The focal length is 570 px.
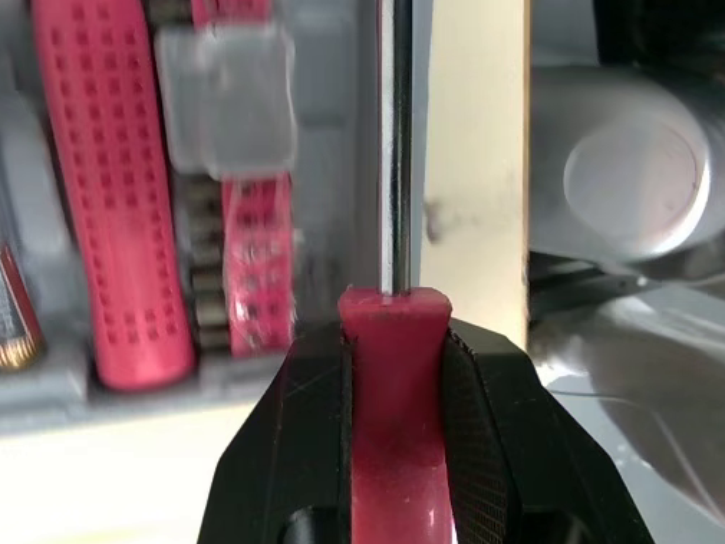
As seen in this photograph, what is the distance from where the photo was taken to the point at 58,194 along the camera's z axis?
12.4 cm

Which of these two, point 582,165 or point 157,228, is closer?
point 157,228

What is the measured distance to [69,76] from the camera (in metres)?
0.11

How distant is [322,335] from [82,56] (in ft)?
0.25

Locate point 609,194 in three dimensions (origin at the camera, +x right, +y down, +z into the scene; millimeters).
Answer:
(115, -36, 269)

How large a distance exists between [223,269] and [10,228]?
0.154 feet

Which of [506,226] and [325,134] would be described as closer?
[325,134]

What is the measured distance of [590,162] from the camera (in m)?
0.27

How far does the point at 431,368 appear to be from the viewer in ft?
0.29

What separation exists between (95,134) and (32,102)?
0.051 ft

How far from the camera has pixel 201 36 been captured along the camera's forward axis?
0.12m

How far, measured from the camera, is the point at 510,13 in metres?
0.16

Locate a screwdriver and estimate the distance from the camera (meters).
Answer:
(395,168), 0.088 meters

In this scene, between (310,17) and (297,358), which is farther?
(310,17)

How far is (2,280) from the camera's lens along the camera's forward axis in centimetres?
12.3

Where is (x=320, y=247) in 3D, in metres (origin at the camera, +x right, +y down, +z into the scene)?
(-0.011, -0.007, 0.152)

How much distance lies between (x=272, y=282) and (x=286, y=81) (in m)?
0.05

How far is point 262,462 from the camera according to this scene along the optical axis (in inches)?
2.49
